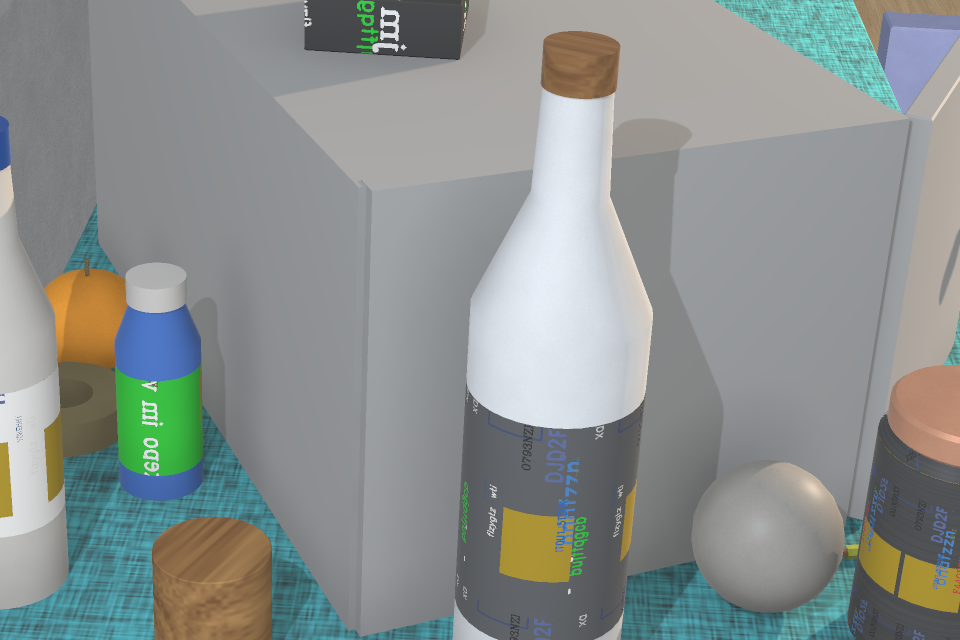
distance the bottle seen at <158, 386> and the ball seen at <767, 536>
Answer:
That's roughly 12.1 in.
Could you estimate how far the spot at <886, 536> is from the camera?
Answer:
The spot at <886, 536> sits about 35.4 in away.
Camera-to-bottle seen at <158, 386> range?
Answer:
The camera is 39.1 in from the bottle seen at <158, 386>.
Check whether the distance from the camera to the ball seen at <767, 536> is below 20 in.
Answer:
no
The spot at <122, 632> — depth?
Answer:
About 36.3 in.
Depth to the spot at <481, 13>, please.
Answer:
40.8 in, roughly.
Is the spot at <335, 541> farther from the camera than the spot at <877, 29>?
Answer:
no
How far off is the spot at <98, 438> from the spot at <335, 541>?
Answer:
~7.6 in
